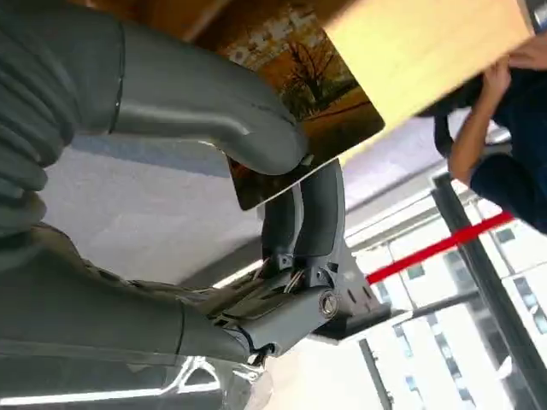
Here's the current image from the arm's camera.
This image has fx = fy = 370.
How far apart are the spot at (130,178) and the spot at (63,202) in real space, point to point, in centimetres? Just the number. 38.4
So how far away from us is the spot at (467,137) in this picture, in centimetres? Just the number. 74.4
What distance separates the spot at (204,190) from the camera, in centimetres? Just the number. 245.6
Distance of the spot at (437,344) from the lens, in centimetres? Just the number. 301.8
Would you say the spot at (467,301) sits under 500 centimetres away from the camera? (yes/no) Yes
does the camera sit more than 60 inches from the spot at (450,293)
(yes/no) Yes
